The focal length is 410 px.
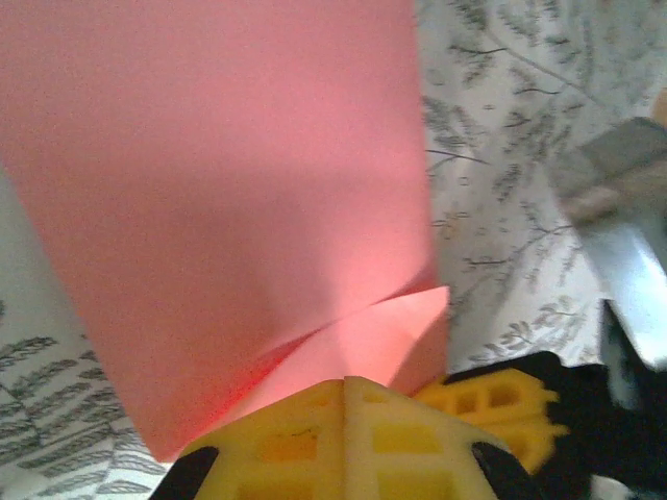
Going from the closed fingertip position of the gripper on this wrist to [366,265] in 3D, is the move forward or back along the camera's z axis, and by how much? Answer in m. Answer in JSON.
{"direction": "forward", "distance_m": 0.029}

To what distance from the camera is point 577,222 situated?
0.070 meters

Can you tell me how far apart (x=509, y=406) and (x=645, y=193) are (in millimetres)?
75

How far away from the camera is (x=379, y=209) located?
0.122 m

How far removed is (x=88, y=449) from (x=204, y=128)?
7.4cm

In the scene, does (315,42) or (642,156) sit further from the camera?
(315,42)

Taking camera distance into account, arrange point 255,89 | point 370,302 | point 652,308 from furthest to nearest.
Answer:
point 370,302 → point 255,89 → point 652,308

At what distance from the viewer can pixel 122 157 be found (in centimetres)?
8.0

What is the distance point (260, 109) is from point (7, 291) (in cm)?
6.2

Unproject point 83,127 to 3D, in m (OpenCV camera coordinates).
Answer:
(-0.047, -0.023, 0.075)

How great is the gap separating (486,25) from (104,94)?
118 mm

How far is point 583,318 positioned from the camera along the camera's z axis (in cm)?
23.0

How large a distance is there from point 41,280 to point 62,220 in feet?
0.040

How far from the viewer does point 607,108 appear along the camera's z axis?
195 mm

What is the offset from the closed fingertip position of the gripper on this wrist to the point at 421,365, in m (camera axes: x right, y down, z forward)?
(0.028, 0.006, 0.050)

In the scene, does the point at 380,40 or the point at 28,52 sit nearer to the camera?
the point at 28,52

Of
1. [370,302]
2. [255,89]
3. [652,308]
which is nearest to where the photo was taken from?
[652,308]

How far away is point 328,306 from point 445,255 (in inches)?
2.04

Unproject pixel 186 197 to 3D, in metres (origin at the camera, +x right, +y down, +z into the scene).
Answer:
(-0.033, -0.012, 0.089)

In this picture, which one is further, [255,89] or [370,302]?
[370,302]

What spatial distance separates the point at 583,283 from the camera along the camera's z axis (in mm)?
220

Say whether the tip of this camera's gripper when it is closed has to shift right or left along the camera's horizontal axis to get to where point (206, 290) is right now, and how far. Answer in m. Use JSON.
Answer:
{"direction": "left", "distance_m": 0.032}

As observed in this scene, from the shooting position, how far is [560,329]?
21.4 cm

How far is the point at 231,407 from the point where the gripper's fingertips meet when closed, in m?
0.031

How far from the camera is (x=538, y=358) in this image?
12.6 centimetres

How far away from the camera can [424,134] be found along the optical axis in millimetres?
127

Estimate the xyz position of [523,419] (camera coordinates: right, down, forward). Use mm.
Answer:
(51, 46, 109)
